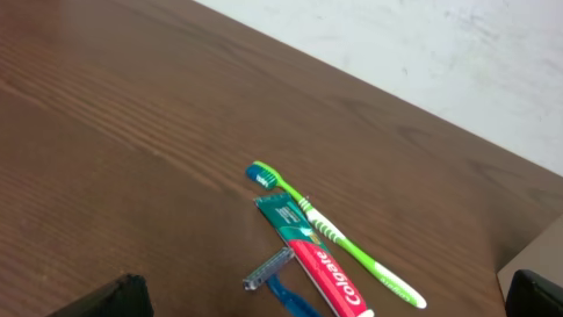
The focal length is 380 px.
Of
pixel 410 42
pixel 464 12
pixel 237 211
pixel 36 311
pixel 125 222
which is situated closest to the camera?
pixel 36 311

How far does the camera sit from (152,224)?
0.903 feet

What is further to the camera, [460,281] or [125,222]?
[460,281]

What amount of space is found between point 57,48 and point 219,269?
0.295 meters

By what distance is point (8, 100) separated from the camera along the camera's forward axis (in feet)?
1.068

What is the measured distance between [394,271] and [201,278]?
0.514ft

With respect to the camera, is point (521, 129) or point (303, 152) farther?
point (521, 129)

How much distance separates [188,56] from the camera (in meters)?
0.471

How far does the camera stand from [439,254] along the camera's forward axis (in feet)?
1.111

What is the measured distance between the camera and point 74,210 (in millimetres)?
266

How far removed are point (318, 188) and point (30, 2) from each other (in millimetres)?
387

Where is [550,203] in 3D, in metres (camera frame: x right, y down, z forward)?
(0.372, 0.063, 0.483)

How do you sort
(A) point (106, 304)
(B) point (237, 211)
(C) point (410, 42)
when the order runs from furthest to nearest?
1. (C) point (410, 42)
2. (B) point (237, 211)
3. (A) point (106, 304)

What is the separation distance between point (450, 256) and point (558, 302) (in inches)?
11.89

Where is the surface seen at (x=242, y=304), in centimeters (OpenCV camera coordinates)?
(-2.5, 9.5, 24.8)

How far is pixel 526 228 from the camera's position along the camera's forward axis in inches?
16.51

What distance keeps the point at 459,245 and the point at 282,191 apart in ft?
0.607

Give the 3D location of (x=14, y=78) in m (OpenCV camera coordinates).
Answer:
(-0.229, -0.069, 0.347)

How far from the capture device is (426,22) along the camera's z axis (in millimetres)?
513

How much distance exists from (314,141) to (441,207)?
15.8 cm

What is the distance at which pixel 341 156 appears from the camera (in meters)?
0.413

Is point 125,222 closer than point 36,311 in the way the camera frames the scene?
No

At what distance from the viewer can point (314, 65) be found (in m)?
0.572
